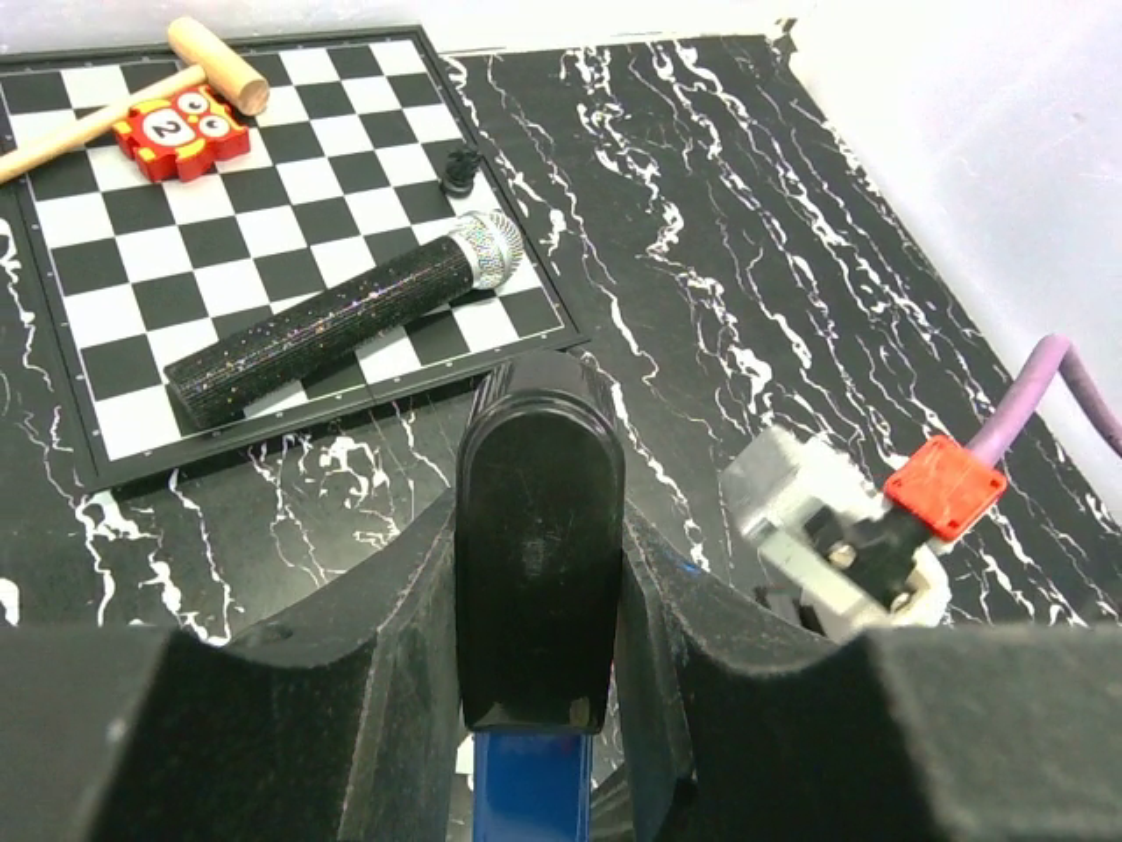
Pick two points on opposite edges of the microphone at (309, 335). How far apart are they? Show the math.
Actual size ≈ 22.3 cm
Edges: (180, 400), (518, 231)
Size in the image = √((518 - 180)² + (400 - 231)²) = 378 px
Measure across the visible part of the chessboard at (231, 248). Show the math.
Actual size ≈ 31.1 cm
Edges: (35, 310), (490, 168)
Size in the image = √((490 - 35)² + (310 - 168)²) = 477 px
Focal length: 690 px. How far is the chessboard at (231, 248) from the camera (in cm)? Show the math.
Distance from the camera = focal length × actual size / size in the image = 690 × 31.1 / 477 = 45.0 cm
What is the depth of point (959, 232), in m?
0.656
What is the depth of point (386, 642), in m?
0.077
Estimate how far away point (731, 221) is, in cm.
60.2
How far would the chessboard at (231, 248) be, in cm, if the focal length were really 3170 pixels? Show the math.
Distance from the camera = focal length × actual size / size in the image = 3170 × 31.1 / 477 = 206.7 cm
